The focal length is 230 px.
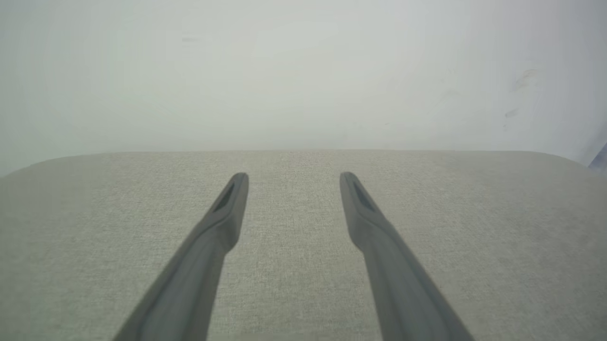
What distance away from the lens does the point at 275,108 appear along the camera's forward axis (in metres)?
0.56

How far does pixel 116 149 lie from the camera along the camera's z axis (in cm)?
56.7

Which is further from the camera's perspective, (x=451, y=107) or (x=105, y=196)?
(x=451, y=107)

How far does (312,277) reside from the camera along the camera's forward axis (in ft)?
0.67

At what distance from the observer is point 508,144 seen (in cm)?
70.0

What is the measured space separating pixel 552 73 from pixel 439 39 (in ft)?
1.22

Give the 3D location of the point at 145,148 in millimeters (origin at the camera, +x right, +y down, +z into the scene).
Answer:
(-393, -34, 575)

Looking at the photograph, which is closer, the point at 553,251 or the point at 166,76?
the point at 553,251

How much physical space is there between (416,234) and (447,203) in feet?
0.27

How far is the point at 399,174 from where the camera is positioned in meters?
0.36

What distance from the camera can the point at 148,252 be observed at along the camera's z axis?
0.713 feet

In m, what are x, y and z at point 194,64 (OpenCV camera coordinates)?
(-0.231, -0.208, 0.490)

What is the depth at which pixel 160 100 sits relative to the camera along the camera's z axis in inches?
20.45

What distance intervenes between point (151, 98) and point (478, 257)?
0.64 metres

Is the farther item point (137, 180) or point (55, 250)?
point (137, 180)

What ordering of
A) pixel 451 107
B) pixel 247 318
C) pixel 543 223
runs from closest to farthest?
pixel 247 318, pixel 543 223, pixel 451 107

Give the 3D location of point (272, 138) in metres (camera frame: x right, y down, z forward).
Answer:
(-0.076, -0.060, 0.598)

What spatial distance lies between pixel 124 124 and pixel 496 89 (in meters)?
0.94

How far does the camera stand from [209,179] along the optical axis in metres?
0.32

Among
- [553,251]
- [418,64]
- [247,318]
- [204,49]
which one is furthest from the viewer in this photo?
[418,64]

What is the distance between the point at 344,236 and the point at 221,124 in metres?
0.43

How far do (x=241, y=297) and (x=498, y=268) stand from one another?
24.3 cm

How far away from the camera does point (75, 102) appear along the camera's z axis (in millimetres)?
502
